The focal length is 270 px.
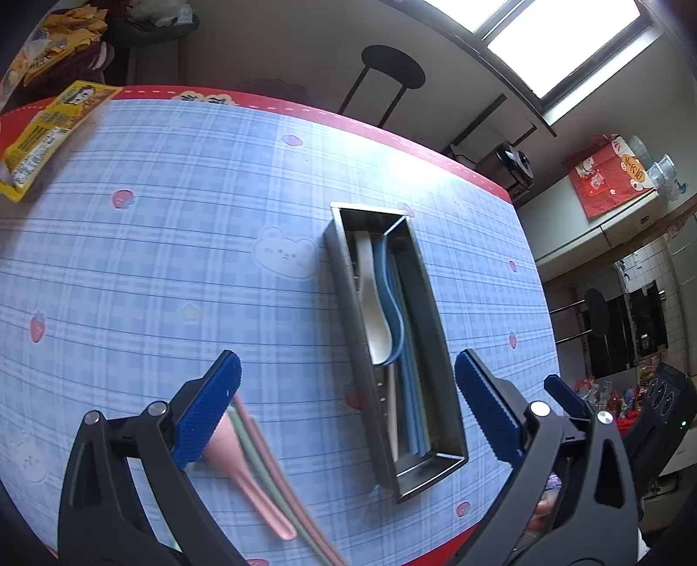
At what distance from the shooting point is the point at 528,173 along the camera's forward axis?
3.345ft

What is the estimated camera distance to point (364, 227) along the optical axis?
29.4cm

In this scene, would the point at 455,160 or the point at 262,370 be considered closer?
the point at 262,370

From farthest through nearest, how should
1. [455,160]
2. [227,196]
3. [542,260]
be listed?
1. [542,260]
2. [455,160]
3. [227,196]

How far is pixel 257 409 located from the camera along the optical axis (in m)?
0.192

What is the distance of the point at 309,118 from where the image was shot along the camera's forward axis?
354 millimetres

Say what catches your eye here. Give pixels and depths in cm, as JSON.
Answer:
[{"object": "pink spoon", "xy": [238, 457], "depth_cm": 15.8}, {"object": "steel utensil tray", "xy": [436, 322], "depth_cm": 25.8}]

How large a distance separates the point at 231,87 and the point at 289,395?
1128 mm

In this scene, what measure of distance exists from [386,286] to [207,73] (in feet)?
3.755

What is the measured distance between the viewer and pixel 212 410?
3.19 inches

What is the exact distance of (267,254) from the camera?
0.815 ft

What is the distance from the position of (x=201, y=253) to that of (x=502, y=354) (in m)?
0.415

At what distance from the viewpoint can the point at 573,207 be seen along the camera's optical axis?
1.223 m

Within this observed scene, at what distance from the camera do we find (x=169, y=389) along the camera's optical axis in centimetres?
16.5

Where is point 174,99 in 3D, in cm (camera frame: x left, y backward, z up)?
(25.2, -25.8, 26.0)

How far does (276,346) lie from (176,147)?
0.838 ft

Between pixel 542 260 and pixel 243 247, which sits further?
pixel 542 260

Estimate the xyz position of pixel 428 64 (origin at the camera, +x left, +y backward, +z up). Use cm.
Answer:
(-34.0, -83.7, 92.1)
